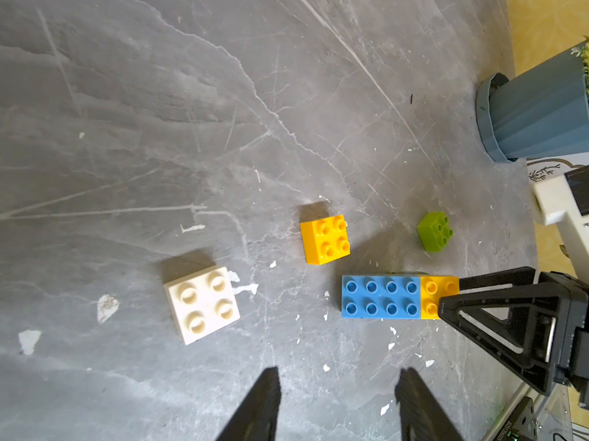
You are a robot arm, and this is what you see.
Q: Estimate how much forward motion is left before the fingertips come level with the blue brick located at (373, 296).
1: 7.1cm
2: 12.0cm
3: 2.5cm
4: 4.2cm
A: 2
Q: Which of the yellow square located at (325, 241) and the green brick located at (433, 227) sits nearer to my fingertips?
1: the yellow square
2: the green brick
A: 1
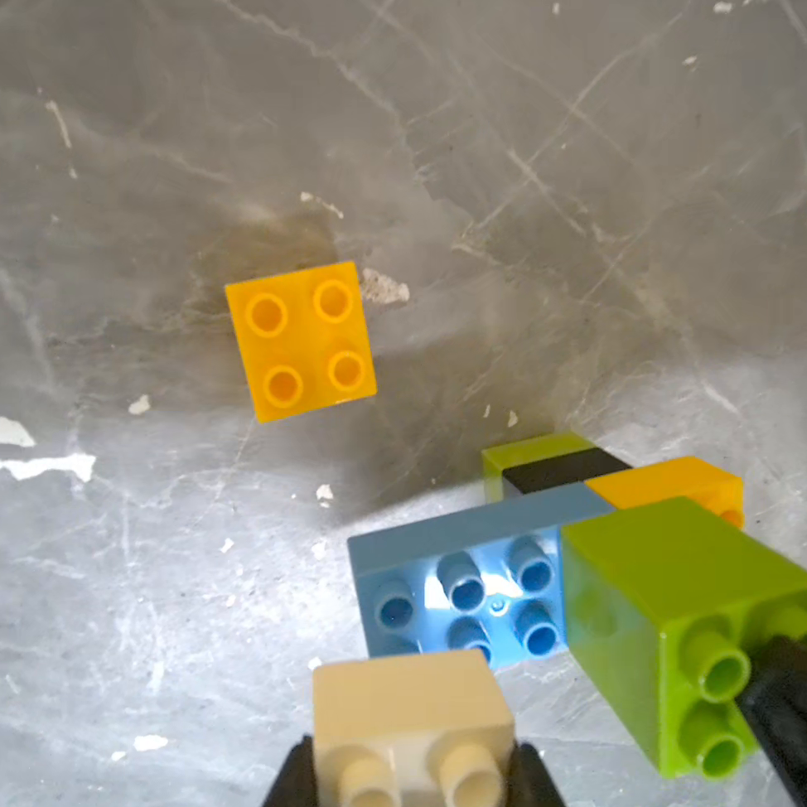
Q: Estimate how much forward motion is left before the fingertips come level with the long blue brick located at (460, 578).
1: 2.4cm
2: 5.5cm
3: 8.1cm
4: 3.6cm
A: 4
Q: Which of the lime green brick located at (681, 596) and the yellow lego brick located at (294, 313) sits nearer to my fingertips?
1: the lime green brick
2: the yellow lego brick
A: 1
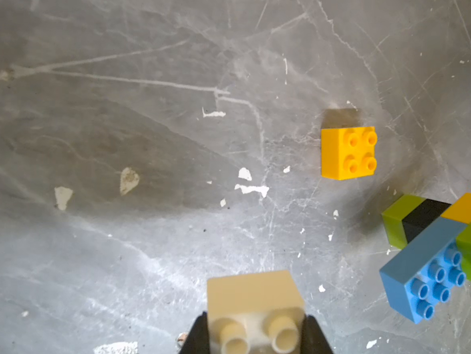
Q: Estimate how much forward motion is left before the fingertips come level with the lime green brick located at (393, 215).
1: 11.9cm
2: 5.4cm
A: 1
